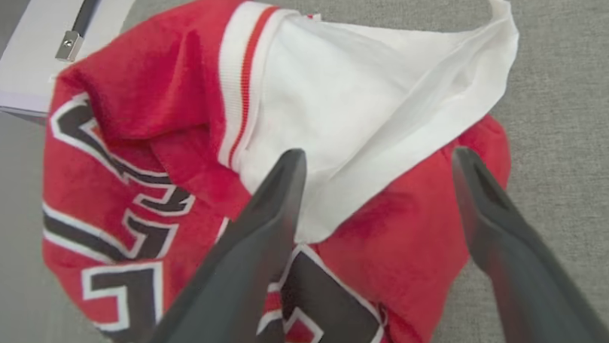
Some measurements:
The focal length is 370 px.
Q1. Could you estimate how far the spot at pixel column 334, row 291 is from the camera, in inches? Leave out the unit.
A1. 5.2

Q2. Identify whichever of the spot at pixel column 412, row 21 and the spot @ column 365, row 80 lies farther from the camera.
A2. spot at pixel column 412, row 21

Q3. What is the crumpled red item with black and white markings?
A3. It is a piece of clothing, apparently a sports-style top.

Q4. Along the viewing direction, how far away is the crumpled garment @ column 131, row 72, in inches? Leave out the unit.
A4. 5.2

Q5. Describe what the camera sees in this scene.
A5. A crumpled red and white garment with bold black markings outlined in white lies on a grey fabric-like surface. Two dark gripper fingers reach in from the bottom of the view, and part of a pale object with a small metal fitting shows at the upper left.

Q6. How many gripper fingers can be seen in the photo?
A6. Two gripper fingers.

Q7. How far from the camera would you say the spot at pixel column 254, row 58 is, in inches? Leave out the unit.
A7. 5.0

